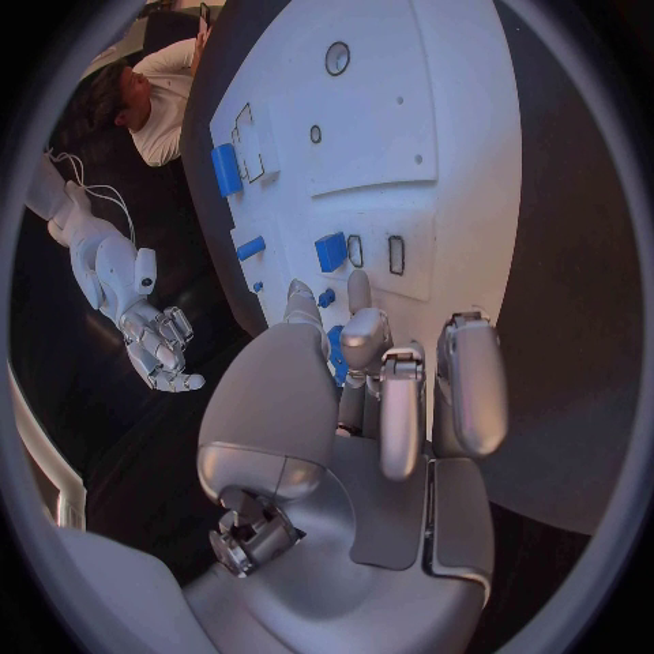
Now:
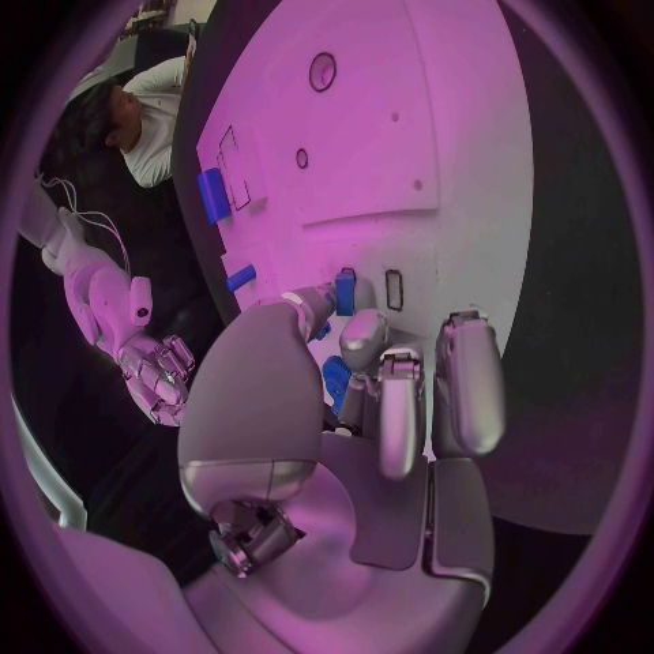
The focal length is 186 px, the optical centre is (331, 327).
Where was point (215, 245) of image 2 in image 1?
[225, 220]
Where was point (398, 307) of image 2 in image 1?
[400, 271]
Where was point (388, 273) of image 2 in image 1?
[391, 238]
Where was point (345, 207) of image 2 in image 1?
[353, 178]
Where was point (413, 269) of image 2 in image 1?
[414, 234]
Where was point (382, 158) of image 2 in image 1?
[387, 135]
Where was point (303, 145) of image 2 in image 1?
[316, 122]
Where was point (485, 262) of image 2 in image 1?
[479, 230]
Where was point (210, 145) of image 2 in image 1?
[224, 121]
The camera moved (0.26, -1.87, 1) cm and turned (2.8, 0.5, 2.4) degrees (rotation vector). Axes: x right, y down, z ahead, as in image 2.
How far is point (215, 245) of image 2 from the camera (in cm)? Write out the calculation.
Same point in image 1: (225, 220)
Lens distortion: too large to triangulate
Depth by eye: about 31.5 cm
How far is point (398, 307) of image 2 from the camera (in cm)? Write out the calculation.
Same point in image 1: (400, 271)
Lens distortion: too large to triangulate
Depth by eye: about 13.0 cm
